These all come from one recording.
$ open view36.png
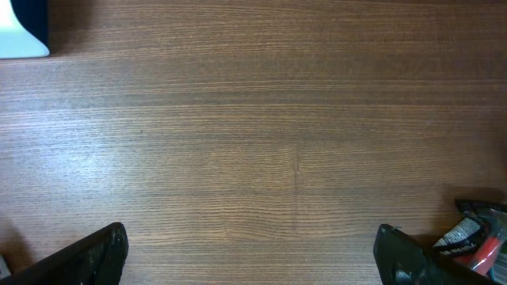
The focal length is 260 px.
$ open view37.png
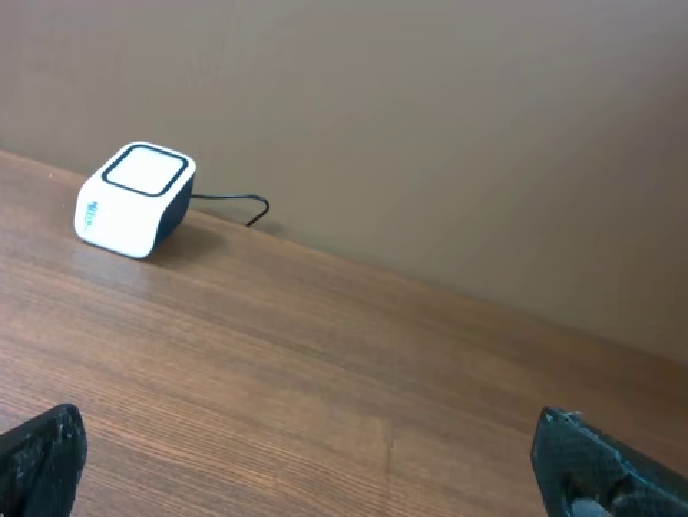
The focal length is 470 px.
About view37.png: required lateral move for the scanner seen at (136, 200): left
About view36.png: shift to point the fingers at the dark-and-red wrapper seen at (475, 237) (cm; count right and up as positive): [23.9, -13.4]
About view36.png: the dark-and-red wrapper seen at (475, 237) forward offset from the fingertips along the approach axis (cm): 13.5
